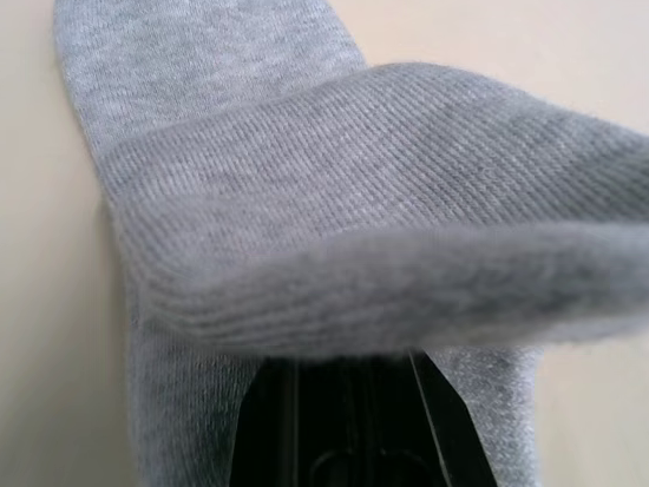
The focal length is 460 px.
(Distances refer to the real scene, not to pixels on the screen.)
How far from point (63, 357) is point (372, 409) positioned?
0.220 feet

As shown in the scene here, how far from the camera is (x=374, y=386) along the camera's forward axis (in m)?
0.067

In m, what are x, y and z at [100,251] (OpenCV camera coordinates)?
(-0.051, 0.002, 0.102)

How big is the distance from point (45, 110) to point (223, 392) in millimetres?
91

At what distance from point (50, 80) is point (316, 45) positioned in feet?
0.243

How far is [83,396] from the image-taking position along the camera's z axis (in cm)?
8.8

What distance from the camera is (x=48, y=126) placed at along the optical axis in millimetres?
116

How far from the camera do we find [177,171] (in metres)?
0.103

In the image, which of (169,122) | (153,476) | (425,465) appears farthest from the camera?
(169,122)

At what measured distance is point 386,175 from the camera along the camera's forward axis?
3.69 inches

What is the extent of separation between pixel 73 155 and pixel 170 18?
51mm

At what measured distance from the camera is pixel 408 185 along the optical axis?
9.2cm

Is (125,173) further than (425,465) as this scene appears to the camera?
Yes

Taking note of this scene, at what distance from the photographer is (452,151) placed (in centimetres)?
9.2

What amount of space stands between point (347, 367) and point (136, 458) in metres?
0.043

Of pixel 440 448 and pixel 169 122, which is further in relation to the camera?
pixel 169 122

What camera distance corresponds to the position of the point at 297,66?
122mm

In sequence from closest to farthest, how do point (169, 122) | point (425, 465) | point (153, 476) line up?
point (425, 465) < point (153, 476) < point (169, 122)

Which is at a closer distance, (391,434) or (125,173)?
(391,434)

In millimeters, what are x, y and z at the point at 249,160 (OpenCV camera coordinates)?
(-17, -18, 101)

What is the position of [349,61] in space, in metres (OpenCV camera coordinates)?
(0.006, -0.047, 0.120)

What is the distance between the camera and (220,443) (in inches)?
3.03
